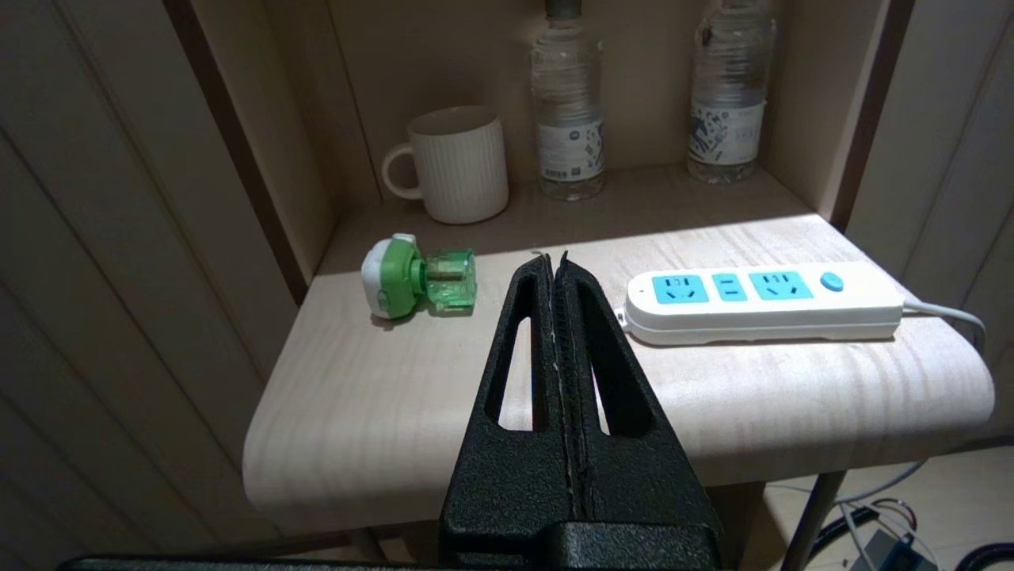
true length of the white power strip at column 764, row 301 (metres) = 0.179
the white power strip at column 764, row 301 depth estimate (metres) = 0.336
